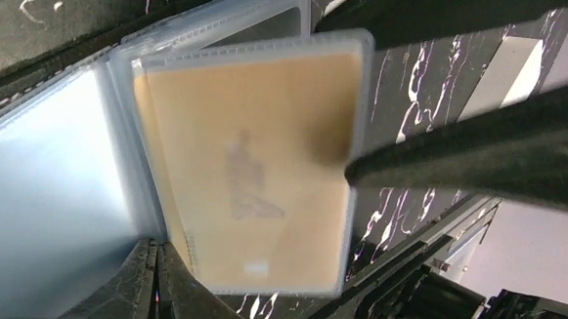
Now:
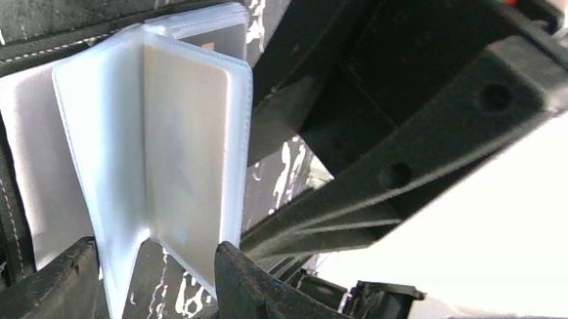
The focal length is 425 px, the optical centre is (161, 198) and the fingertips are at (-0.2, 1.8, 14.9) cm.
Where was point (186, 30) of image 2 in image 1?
[193, 41]
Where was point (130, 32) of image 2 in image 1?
[88, 67]
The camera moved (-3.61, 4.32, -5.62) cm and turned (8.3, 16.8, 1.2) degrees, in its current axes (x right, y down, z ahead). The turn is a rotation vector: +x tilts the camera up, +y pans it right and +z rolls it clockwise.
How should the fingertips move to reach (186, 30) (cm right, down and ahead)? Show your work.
Match in image 1: (193, 41)
Lens distortion: small
With the camera's turn undone = (193, 41) rotated by (-8.3, -16.8, -1.2) degrees = (65, 106)
Disparity in x = 65 - 186 = -121 px
Pixels from centre = 65 - 161 = -96 px
Depth = (focal length * move right - pixels from centre * move ahead) / disparity = (425 * (-3.61) - (-96) * (-5.62)) / (-121) = (-1534.25 - 539.52) / (-121) = -2073.77 / (-121) = 17.1 cm
Right of the camera = (x - centre x) * depth / focal length = (186 - 161) * 17.1 / 425 = 1.0 cm
Down from the camera = (y - centre y) * depth / focal length = (30 - 198) * 17.1 / 425 = -6.8 cm
Offset = (right, down, depth) - fingertips = (1.0, -6.8, 17.1) - (-0.2, 1.8, 14.9) = (1.2, -8.6, 2.2) cm
Between the fingers? no
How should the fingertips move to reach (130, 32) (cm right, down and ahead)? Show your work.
Match in image 1: (88, 67)
Lens distortion: small
With the camera's turn undone = (88, 67) rotated by (-8.3, -16.8, -1.2) degrees = (-49, 126)
Disparity in x = -49 - 130 = -179 px
Pixels from centre = -49 - 161 = -210 px
Depth = (focal length * move right - pixels from centre * move ahead) / disparity = (425 * (-3.61) - (-210) * (-5.62)) / (-179) = (-1534.25 - 1180.2) / (-179) = -2714.45 / (-179) = 15.2 cm
Right of the camera = (x - centre x) * depth / focal length = (130 - 161) * 15.2 / 425 = -1.1 cm
Down from the camera = (y - centre y) * depth / focal length = (32 - 198) * 15.2 / 425 = -5.9 cm
Offset = (right, down, depth) - fingertips = (-1.1, -5.9, 15.2) - (-0.2, 1.8, 14.9) = (-0.9, -7.7, 0.3) cm
Between the fingers? no
